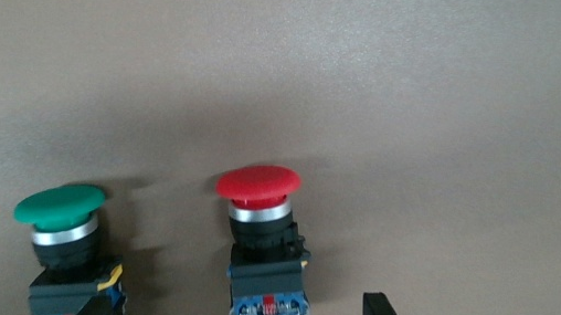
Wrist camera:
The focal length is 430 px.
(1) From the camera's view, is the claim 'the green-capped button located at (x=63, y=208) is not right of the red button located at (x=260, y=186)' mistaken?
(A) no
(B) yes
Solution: (A) no
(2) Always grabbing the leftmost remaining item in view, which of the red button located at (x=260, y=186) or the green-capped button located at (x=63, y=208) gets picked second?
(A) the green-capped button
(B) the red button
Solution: (B) the red button
